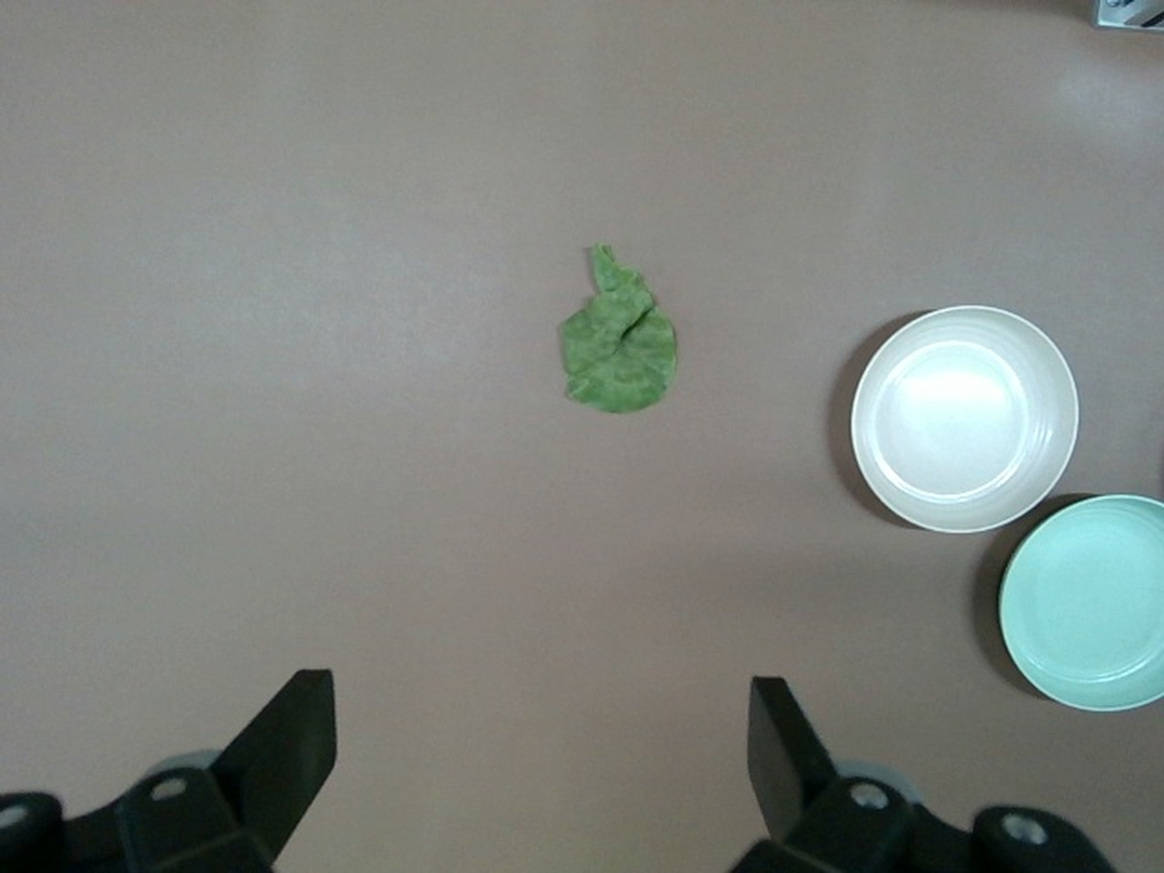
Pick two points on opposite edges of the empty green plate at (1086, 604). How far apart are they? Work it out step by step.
Physical size ≈ 19.2 cm
Edges: (1081, 501), (1081, 708)
Apparent size = 708 - 501 = 207 px
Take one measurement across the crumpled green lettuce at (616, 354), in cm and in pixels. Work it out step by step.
Physical size ≈ 11.5 cm
Edges: (595, 407), (645, 284)
Apparent size = sqrt((645 - 595)^2 + (407 - 284)^2) = 133 px
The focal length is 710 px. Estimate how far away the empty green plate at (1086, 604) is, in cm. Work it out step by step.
Distance = focal length * physical size / apparent size = 710 * 19.2 / 207 = 65.9 cm
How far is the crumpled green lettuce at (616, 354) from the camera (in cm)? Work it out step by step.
Distance = focal length * physical size / apparent size = 710 * 11.5 / 133 = 61.4 cm
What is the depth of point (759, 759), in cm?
14.0
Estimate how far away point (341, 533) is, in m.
0.640
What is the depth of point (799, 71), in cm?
60.5
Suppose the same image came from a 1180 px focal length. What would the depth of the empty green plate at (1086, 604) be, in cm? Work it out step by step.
Distance = focal length * physical size / apparent size = 1180 * 19.2 / 207 = 109.4 cm
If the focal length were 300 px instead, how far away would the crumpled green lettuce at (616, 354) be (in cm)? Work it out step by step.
Distance = focal length * physical size / apparent size = 300 * 11.5 / 133 = 25.9 cm
